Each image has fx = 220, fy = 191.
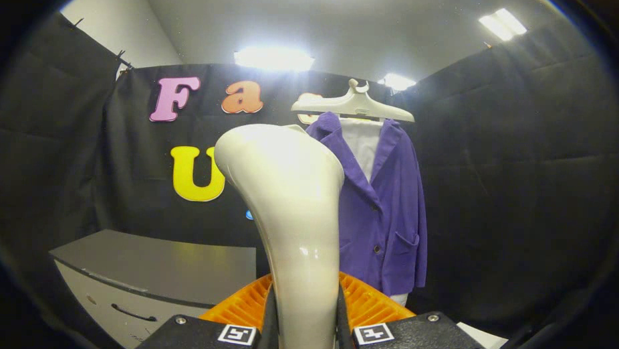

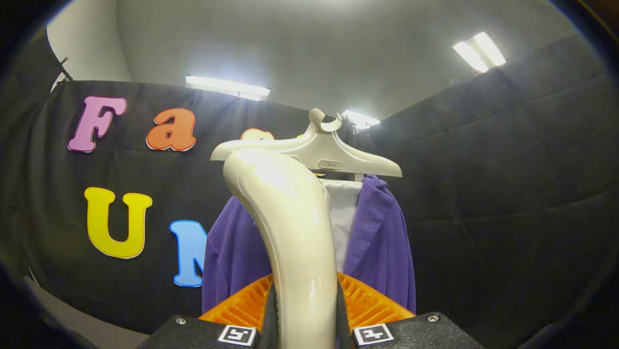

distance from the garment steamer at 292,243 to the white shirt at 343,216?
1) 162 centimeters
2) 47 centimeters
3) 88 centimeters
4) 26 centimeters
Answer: 4
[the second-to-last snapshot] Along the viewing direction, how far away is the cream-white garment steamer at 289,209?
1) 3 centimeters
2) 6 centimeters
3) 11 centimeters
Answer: 3
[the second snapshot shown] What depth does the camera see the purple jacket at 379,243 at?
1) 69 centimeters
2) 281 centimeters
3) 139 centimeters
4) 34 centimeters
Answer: 4
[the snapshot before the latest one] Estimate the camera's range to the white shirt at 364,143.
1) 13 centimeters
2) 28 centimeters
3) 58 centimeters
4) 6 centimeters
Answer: 3
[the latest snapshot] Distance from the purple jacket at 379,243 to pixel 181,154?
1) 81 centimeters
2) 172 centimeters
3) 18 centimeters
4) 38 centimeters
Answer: 1
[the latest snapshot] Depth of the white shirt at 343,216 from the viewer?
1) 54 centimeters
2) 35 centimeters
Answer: 2
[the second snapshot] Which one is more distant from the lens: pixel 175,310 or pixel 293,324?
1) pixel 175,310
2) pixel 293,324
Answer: 1
